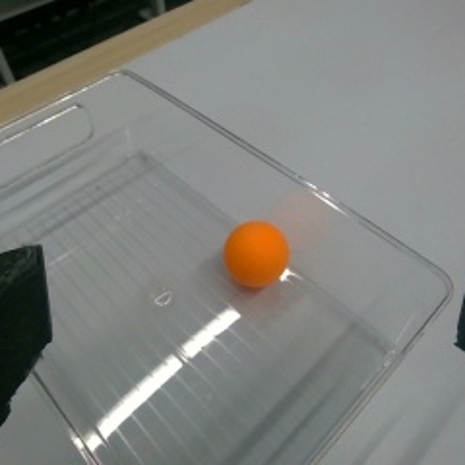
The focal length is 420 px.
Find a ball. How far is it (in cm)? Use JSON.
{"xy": [256, 254], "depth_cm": 24.6}
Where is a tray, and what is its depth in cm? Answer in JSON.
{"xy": [376, 245], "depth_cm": 29.4}
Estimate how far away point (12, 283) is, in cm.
7.2
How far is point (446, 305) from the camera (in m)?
0.263
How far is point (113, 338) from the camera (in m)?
0.261
